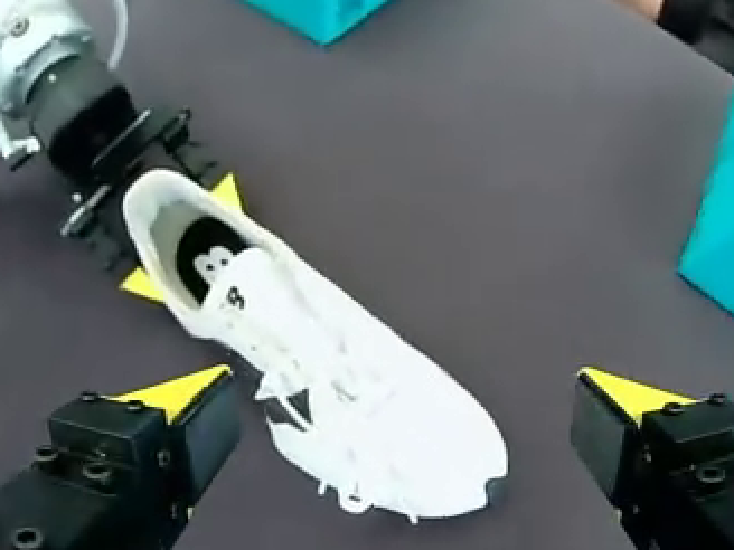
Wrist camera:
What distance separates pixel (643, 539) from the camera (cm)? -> 6.8 centimeters.
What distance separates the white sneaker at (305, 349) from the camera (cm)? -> 25.9 centimeters.
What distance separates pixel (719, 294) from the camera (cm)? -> 32.9 centimeters.
